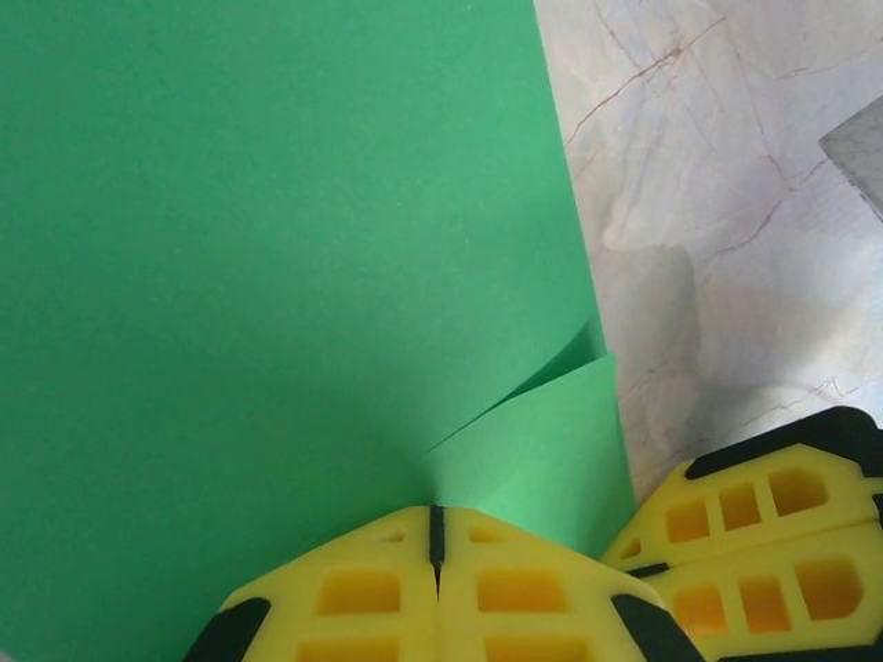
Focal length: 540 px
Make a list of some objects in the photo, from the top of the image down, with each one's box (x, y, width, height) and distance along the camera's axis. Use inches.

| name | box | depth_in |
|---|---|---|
| green paper sheet | [0, 0, 604, 662] | 2.5 |
| green paper sheet | [426, 356, 209, 200] | 4.2 |

